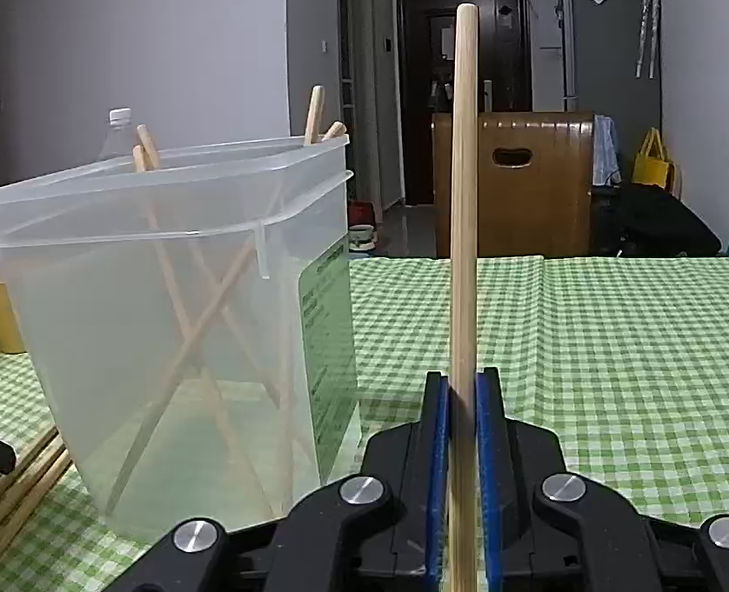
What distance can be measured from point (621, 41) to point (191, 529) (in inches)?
123.51

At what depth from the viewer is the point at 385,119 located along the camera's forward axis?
174.12 inches

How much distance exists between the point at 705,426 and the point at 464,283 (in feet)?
0.817

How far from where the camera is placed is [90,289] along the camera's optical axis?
18.4cm

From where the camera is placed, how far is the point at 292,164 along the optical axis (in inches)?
6.96

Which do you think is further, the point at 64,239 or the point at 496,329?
the point at 496,329

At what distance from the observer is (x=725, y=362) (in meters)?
0.332

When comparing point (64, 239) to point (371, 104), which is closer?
point (64, 239)

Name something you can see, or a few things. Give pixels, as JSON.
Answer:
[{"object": "clear plastic container", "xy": [178, 315]}]

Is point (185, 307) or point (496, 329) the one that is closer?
point (185, 307)

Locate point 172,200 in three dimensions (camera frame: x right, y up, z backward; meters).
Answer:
(-0.063, 0.029, -0.164)

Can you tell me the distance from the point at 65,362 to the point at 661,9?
3126mm

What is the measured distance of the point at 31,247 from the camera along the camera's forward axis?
0.183m

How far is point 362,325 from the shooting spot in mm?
481

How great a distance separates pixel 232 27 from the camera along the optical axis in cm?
261.2

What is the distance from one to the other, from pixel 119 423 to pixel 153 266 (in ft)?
0.260

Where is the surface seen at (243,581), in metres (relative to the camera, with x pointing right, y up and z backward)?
(-0.019, -0.040, -0.067)

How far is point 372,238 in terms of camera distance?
3.125 metres
